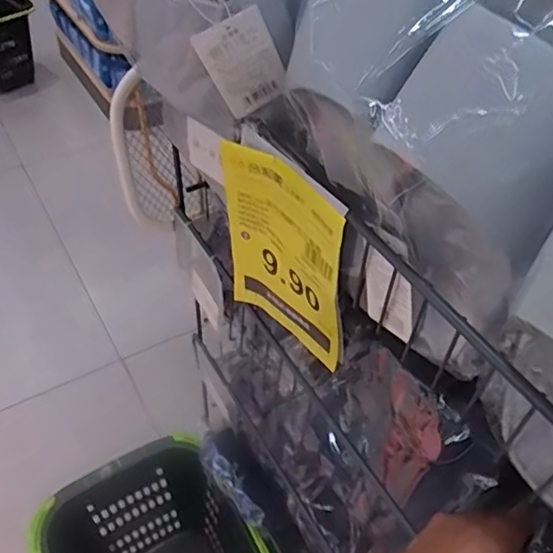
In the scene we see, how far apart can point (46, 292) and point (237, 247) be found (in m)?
1.73

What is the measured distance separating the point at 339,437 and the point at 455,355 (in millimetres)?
294

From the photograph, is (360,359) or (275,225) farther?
(360,359)

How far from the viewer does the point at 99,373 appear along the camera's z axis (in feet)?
6.08

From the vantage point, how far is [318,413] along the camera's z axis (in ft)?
2.16

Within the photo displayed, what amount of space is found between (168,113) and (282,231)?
27.8cm

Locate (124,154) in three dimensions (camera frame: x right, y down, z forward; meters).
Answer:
(-0.191, -0.154, 0.713)

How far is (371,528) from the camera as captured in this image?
606 mm

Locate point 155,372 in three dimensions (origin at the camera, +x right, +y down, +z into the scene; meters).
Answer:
(-0.401, 0.321, 1.889)

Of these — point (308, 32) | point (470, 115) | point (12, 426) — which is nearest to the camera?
point (470, 115)

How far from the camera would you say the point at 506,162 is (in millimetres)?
290

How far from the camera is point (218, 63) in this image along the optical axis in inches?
15.37

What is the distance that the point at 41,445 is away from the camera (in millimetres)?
1700

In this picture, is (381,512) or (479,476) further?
(381,512)

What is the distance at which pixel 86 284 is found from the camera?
2096 mm

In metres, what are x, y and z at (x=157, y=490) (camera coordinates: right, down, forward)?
(-0.261, 0.470, 1.248)

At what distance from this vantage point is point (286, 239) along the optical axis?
19.35 inches

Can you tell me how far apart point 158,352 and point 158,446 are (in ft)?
2.43

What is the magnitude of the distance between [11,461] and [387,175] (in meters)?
1.65

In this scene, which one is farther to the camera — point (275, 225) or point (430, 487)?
point (430, 487)

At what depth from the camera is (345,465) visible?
63.7 centimetres

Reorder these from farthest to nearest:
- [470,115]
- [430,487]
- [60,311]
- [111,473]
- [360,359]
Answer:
[60,311] → [111,473] → [360,359] → [430,487] → [470,115]

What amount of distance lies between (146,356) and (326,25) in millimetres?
1679
